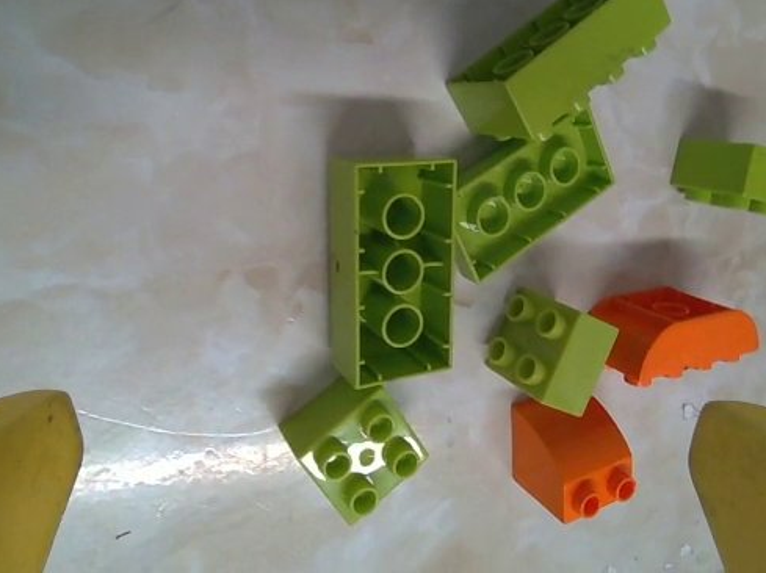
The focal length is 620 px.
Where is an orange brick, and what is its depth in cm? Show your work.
Location: (570, 457)
Opposite edges: (511, 461), (632, 459)
Apparent size = sqrt((632 - 511)^2 + (461 - 459)^2) = 121 px
Actual size: about 4.3 cm
Distance from the camera = focal length * actual size / apparent size = 620 * 4.3 / 121 = 22.0 cm
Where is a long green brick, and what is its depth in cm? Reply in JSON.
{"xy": [393, 270], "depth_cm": 18.0}
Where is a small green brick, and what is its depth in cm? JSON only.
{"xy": [356, 448], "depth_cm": 18.0}
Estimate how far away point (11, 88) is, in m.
0.146
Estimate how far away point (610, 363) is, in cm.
22.2
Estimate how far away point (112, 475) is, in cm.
17.0
